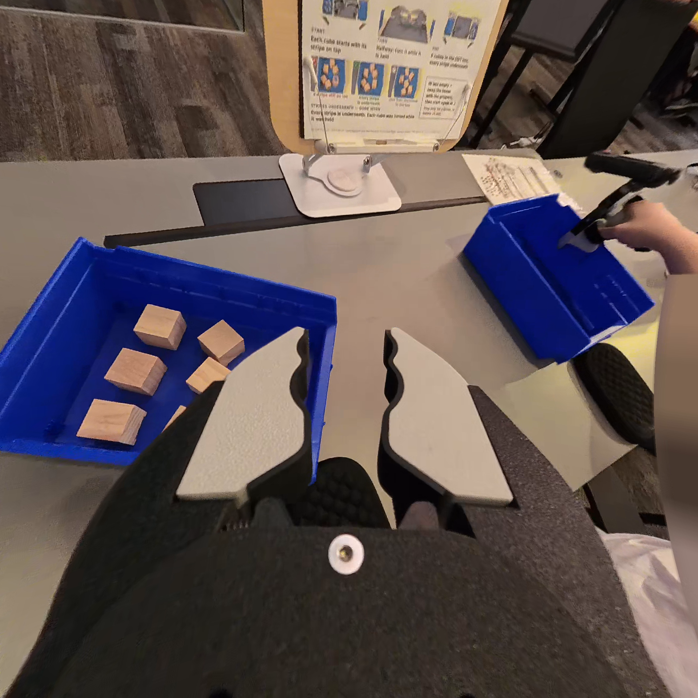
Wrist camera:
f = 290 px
Distance of the wooden cubes at [160, 327] from the lens? Use centimetres. Round it.
From the viewpoint of this photo, the wooden cubes at [160, 327] are 35 cm away.

How far away does the grey counter at [377, 272] sit from the point where this was shot? Use centimetres. Round it.
The image puts the grey counter at [377, 272] at a depth of 53 cm.

Out of the printed paper sheet at [510, 181] and the instruction board at [381, 71], which one is the farther away?
Between the instruction board at [381, 71] and the printed paper sheet at [510, 181], the one that lies farther from the camera is the printed paper sheet.

What is the distance between the camera and point [144, 445]? Use centimetres. Round it.
Along the camera's viewing axis, point [144, 445] is 34 cm out.

